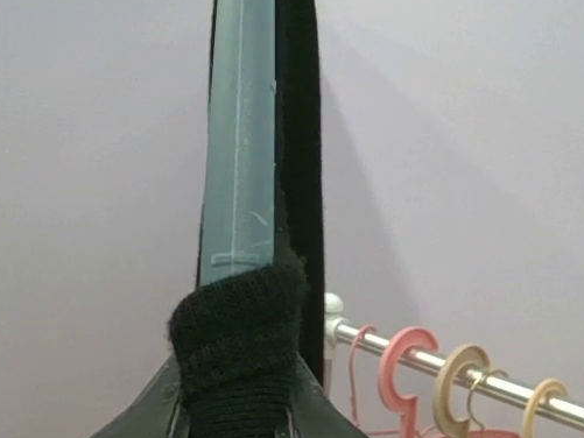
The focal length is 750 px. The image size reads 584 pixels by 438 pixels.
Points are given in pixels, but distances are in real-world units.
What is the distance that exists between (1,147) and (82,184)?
11.5cm

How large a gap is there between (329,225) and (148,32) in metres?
0.37

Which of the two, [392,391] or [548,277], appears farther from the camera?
[548,277]

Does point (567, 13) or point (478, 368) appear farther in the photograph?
point (567, 13)

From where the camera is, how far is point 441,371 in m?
0.61

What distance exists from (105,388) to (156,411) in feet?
3.16

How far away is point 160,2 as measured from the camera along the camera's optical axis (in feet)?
3.36

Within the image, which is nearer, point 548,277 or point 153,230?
point 548,277

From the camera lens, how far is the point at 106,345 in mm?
1007

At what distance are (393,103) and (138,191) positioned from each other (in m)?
0.36

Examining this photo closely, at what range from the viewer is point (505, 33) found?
88.7cm

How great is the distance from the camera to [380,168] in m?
1.04

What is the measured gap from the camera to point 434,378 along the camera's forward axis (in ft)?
2.15

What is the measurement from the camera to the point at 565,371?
2.782 feet

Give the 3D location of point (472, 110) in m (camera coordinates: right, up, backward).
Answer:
(0.213, 0.128, -0.926)

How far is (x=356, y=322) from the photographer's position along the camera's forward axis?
42.25 inches

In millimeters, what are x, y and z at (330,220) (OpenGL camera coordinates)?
(54, -4, -1104)

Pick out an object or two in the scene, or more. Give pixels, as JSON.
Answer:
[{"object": "hanger", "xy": [241, 82]}]
